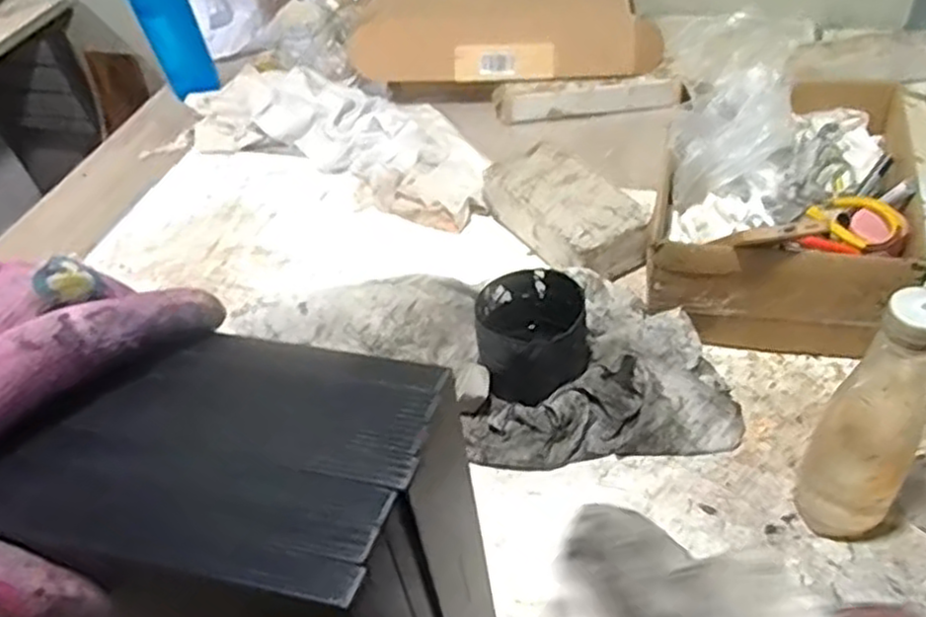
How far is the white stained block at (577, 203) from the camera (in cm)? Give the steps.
Edge pixels: (493, 164), (641, 266)
True size ≈ 20.5 cm
Apparent size = √((641 − 493)² + (266 − 164)²) = 180 px
Focal length ≈ 740 px
Distance = focal length × true size / apparent size = 740 × 20.5 / 180 = 84.3 cm
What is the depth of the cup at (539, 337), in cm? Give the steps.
Edge pixels: (532, 269), (532, 406)
True size ≈ 13.0 cm
Apparent size = 406 − 269 = 137 px
Distance = focal length × true size / apparent size = 740 × 13.0 / 137 = 70.2 cm
